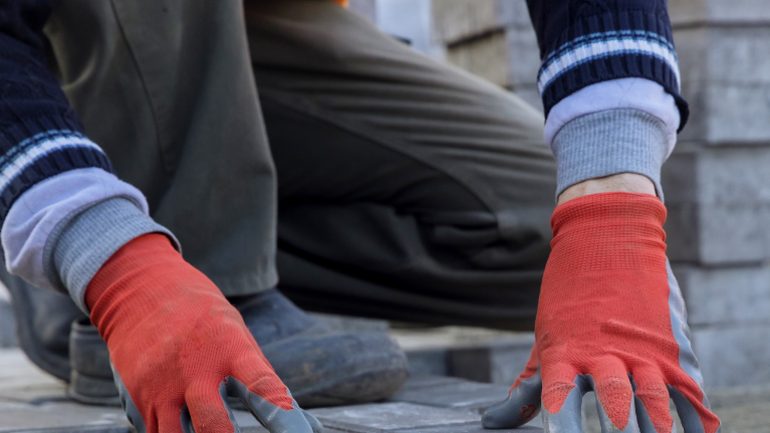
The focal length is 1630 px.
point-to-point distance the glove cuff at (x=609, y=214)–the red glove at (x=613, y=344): 112 millimetres
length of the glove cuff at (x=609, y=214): 86 millimetres
